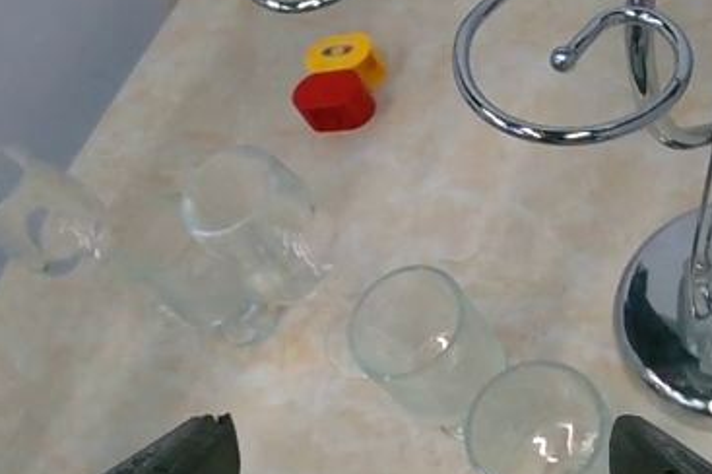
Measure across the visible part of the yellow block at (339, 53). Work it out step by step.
Real size ≈ 6.5 cm
Edge pixels: (314, 46), (385, 66)
Size in pixels = √((385 − 314)² + (66 − 46)²) = 74 px
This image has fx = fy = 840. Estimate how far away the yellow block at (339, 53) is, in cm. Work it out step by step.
Depth = focal length × real size ÷ size in pixels = 840 × 6.5 ÷ 74 = 73.8 cm
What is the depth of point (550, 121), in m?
0.620
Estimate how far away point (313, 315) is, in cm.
61.9
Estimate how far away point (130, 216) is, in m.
0.750
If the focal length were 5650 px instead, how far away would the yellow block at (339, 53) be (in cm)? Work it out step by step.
Depth = focal length × real size ÷ size in pixels = 5650 × 6.5 ÷ 74 = 496.3 cm
